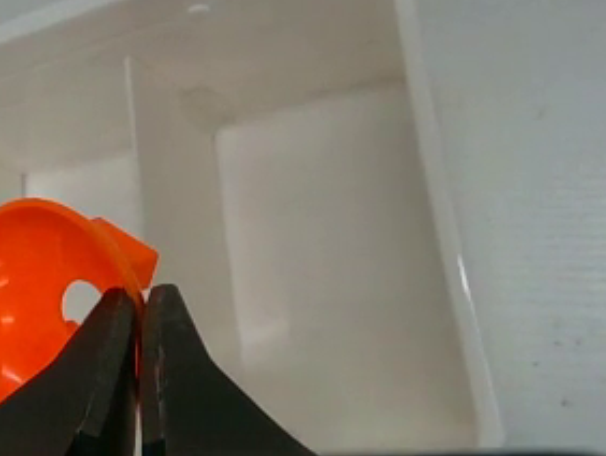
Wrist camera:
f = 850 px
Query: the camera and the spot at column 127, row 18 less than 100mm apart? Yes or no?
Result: No.
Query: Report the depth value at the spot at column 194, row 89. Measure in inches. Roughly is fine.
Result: 11in.
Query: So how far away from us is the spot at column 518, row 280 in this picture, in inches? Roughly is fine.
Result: 11in.
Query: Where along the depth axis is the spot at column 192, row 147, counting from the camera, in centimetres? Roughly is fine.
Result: 29cm.
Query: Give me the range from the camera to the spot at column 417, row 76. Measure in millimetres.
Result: 196mm.
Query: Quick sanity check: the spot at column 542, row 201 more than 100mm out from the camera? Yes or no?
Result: Yes.
